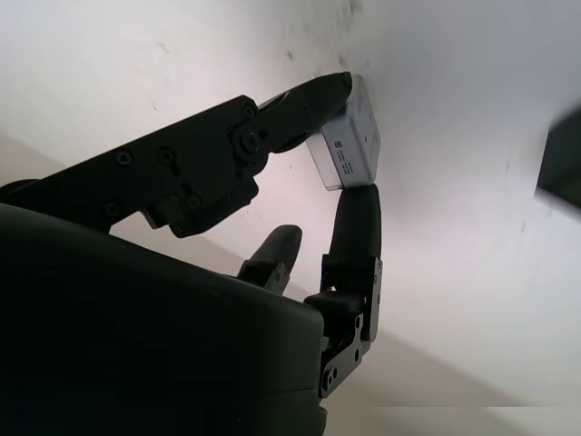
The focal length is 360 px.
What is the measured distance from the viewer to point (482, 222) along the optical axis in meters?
0.24

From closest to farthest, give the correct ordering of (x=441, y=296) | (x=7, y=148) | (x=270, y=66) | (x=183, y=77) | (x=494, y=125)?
(x=494, y=125), (x=270, y=66), (x=183, y=77), (x=441, y=296), (x=7, y=148)

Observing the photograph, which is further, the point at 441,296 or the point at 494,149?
the point at 441,296

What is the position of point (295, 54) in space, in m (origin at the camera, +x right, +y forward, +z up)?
(-0.001, 0.192, 0.089)

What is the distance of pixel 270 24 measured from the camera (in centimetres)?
18.3

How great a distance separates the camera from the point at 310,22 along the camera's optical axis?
0.17 metres

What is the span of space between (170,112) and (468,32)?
0.25m

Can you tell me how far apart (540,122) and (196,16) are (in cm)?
18.7

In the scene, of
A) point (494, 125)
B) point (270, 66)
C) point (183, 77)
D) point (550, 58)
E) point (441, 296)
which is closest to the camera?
point (550, 58)

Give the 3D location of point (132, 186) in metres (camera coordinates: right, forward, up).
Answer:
(-0.035, 0.074, 0.007)

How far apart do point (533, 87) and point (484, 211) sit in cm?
9.8

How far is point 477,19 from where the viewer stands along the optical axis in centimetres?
13.4

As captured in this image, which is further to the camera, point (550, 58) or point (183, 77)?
point (183, 77)

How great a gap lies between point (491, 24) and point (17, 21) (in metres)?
0.36

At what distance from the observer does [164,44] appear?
0.768 ft

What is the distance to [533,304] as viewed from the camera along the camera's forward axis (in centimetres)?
30.3

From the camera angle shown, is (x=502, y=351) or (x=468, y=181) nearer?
(x=468, y=181)

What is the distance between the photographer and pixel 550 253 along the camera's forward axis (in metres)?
0.23

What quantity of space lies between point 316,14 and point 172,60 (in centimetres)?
12.4

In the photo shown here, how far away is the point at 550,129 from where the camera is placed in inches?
6.12

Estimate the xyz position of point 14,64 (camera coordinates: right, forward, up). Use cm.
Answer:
(-29.4, 36.8, 16.1)

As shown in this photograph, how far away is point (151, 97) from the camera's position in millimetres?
301

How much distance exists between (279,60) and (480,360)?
0.52 metres
